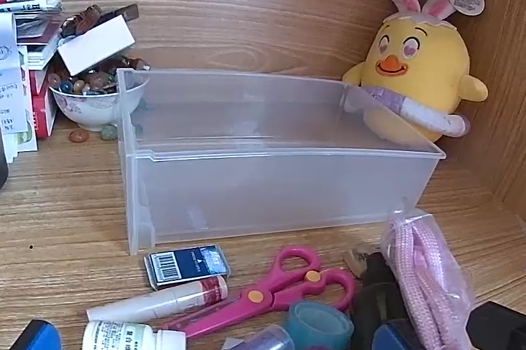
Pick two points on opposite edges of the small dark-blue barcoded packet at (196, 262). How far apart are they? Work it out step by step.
Real size ≈ 5.2 cm
Edge pixels: (147, 272), (224, 257)
Size in pixels = √((224 - 147)² + (272 - 257)²) = 78 px
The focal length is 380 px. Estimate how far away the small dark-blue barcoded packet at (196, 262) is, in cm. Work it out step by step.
Depth = focal length × real size / size in pixels = 380 × 5.2 / 78 = 25.3 cm
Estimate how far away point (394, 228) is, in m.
0.218
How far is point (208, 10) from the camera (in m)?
0.401
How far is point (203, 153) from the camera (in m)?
0.216
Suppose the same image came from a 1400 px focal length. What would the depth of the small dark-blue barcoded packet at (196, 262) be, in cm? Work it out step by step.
Depth = focal length × real size / size in pixels = 1400 × 5.2 / 78 = 93.3 cm
